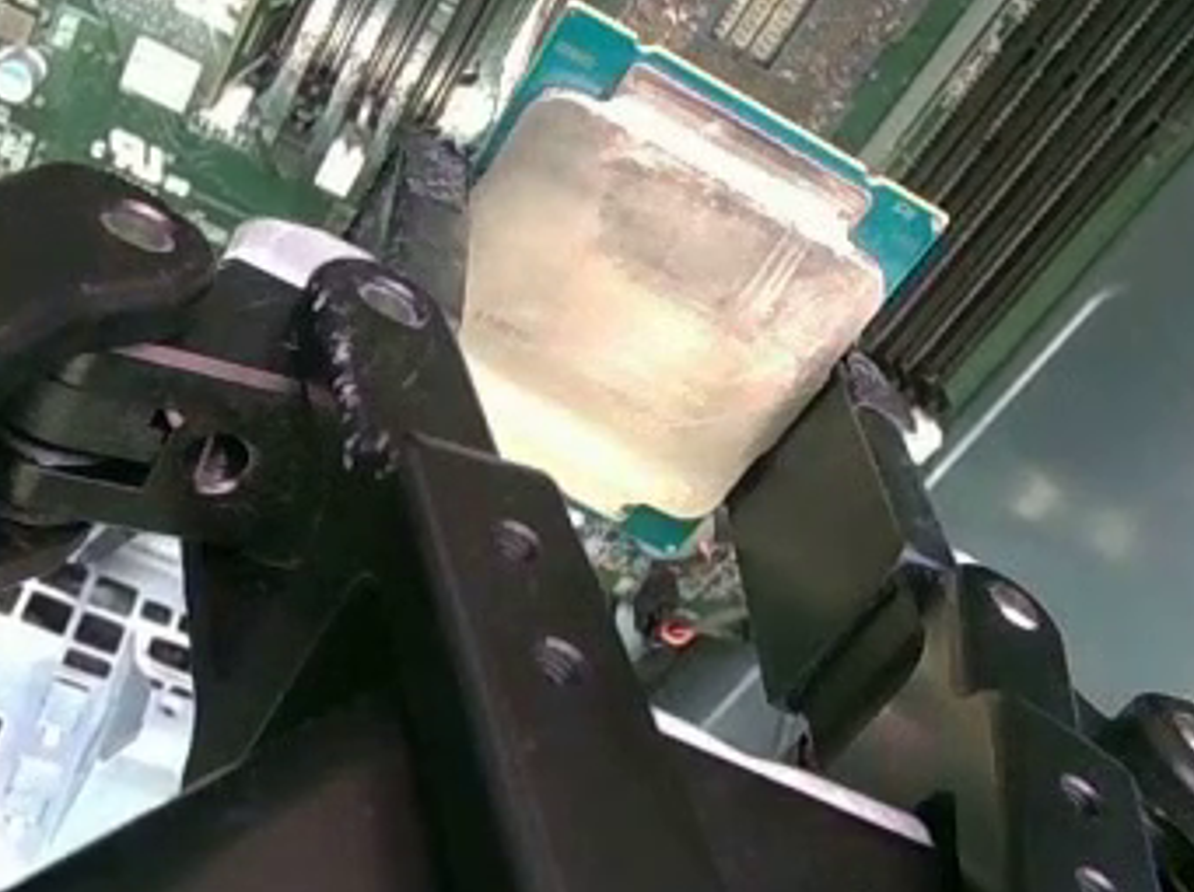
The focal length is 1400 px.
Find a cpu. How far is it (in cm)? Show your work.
Position in the image: (684, 288)
Edge pixels: (472, 183), (814, 390)
Apparent size = √((814 - 472)² + (390 - 183)²) = 400 px
Actual size ≈ 4.2 cm
Distance from the camera = focal length · actual size / apparent size = 1400 · 4.2 / 400 = 14.7 cm
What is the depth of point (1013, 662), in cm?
11.2
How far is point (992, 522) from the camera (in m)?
0.29
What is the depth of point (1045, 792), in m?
0.09
